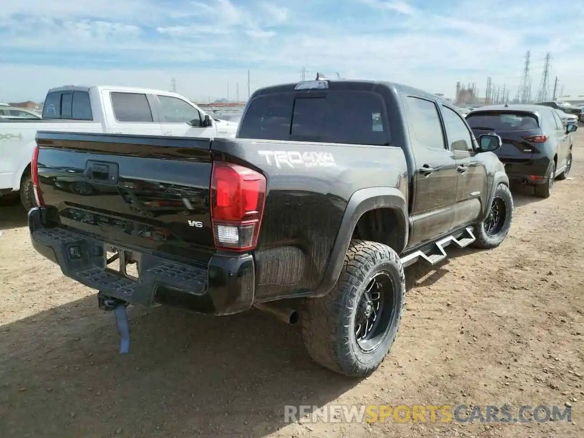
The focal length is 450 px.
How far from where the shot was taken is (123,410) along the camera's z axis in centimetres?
266

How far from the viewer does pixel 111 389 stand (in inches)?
113

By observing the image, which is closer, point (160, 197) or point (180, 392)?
point (160, 197)

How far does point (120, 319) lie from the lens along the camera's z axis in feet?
8.58

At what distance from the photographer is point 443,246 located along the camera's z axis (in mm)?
4417

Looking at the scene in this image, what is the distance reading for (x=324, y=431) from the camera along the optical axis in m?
2.54

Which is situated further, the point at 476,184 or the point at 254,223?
the point at 476,184

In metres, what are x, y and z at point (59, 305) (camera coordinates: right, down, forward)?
(-2.09, 0.78, 4.04)

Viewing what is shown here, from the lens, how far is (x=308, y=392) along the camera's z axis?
288cm

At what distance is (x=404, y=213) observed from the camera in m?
3.31

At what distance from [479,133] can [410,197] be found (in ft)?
19.8

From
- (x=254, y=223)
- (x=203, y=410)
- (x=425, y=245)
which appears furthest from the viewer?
(x=425, y=245)

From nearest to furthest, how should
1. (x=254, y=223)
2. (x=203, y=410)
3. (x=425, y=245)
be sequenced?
(x=254, y=223), (x=203, y=410), (x=425, y=245)

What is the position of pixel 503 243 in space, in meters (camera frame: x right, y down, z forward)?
(2.86, 0.34, 6.05)

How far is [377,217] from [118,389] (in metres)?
2.14

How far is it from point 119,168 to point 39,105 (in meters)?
31.6

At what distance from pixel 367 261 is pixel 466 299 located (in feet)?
6.36

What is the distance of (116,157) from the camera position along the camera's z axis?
254cm

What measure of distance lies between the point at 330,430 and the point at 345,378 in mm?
538

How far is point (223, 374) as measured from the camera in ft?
10.00

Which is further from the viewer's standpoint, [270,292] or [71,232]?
[71,232]

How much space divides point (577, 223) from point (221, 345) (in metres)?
6.25

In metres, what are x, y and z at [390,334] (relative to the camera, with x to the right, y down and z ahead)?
(0.71, 0.83, 3.22)
